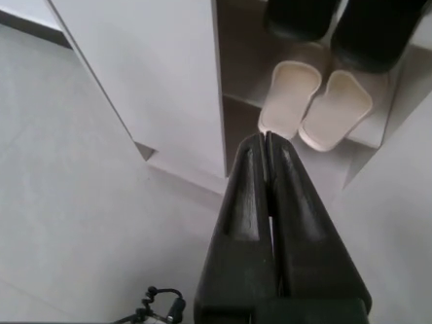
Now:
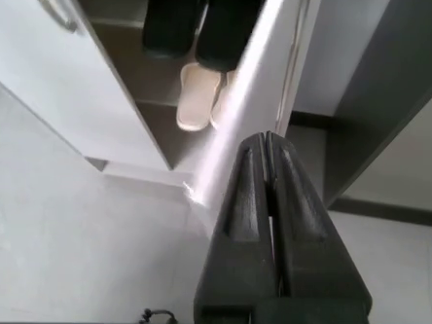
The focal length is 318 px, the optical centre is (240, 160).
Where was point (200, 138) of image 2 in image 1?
hidden
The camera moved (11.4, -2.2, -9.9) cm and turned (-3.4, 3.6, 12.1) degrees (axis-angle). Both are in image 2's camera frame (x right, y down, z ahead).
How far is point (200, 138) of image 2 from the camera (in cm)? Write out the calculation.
Same point in image 1: hidden, so can't triangulate
Depth ≈ 94.4 cm
